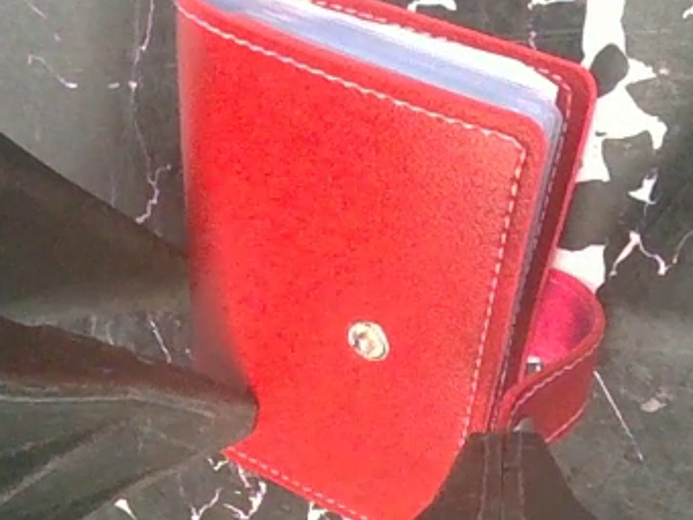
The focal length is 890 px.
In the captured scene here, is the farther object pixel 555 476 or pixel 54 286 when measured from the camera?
pixel 54 286

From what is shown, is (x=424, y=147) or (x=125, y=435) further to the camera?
(x=125, y=435)

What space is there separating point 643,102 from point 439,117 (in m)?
0.040

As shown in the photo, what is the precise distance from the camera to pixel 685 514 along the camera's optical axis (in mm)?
183

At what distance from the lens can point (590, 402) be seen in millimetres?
183

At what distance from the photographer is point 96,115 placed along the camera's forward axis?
217mm

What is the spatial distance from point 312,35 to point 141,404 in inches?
2.80

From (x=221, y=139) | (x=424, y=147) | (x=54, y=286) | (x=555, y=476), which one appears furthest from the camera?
(x=54, y=286)

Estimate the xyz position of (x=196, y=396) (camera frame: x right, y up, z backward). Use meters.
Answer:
(-0.028, -0.027, -0.176)

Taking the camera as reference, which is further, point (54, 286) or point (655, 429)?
point (54, 286)

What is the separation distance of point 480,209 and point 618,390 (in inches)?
2.49

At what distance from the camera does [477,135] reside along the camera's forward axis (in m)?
0.134

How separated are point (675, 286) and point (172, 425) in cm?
10.0

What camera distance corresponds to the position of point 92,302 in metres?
0.213

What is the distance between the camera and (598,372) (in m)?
0.179

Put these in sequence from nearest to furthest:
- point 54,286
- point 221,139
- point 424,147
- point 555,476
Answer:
point 555,476 → point 424,147 → point 221,139 → point 54,286

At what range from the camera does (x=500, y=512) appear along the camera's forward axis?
3.97 inches

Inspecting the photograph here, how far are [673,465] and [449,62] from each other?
0.099 m

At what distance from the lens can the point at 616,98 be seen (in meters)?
0.153

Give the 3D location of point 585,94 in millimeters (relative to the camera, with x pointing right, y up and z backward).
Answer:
(41, 29, -151)

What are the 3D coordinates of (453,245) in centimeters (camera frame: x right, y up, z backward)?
(1.8, 0.2, -14.6)

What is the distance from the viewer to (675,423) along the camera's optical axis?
6.88 inches

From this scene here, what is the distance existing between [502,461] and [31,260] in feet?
0.384
